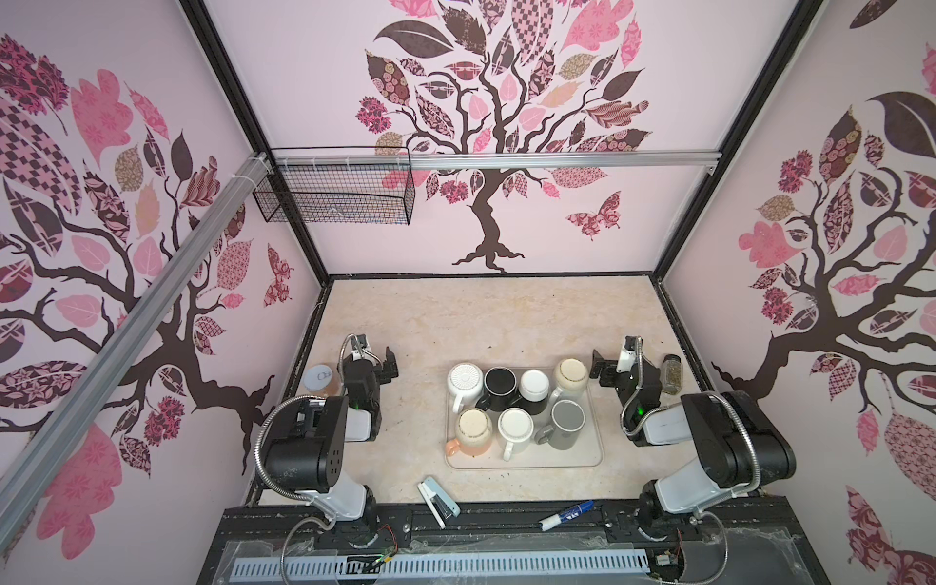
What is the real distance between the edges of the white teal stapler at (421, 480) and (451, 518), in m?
0.10
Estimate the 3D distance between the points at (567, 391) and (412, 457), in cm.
41.3
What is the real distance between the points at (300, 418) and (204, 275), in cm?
43.1
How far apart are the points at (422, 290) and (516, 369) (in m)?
0.47
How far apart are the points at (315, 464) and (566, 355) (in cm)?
74.8
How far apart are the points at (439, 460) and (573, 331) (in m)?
0.54
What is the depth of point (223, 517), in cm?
77.5
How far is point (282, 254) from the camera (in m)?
1.00
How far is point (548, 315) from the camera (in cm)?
112.7
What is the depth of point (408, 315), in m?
1.14
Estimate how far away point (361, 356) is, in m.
0.80
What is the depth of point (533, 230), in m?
1.17
